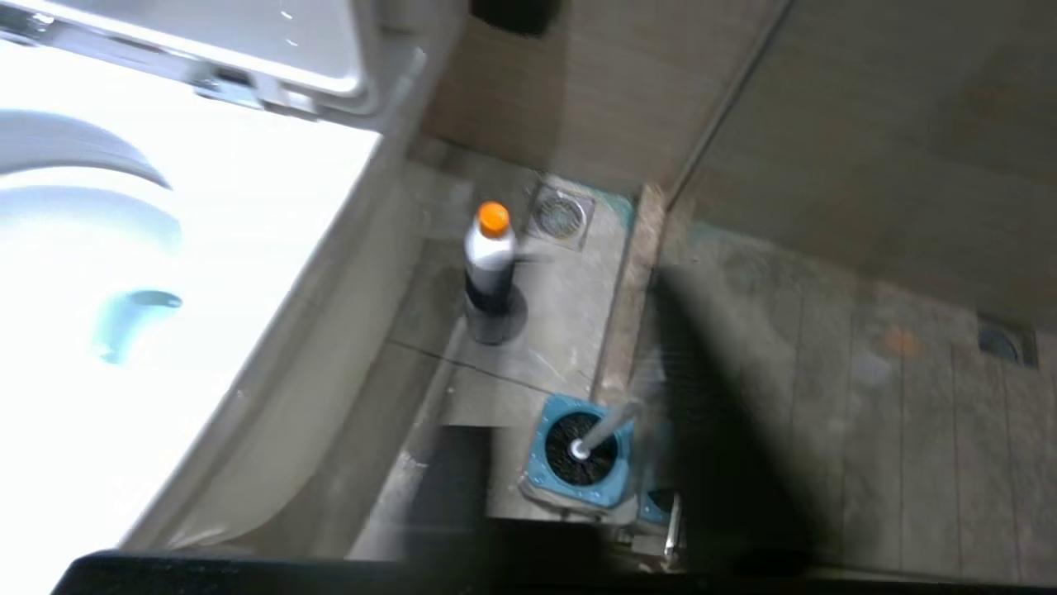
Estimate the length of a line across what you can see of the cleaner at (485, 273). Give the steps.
Physical size ≈ 5.1 cm
Opposite edges: (466, 273), (513, 273)
Size in the image = 513 - 466 = 47 px
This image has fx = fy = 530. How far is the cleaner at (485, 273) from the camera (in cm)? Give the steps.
Depth = focal length * physical size / size in the image = 530 * 5.1 / 47 = 57.5 cm
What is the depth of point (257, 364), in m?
0.34
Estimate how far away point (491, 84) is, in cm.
72.5
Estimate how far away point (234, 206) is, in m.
0.36
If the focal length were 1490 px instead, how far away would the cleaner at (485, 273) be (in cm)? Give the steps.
Depth = focal length * physical size / size in the image = 1490 * 5.1 / 47 = 161.7 cm
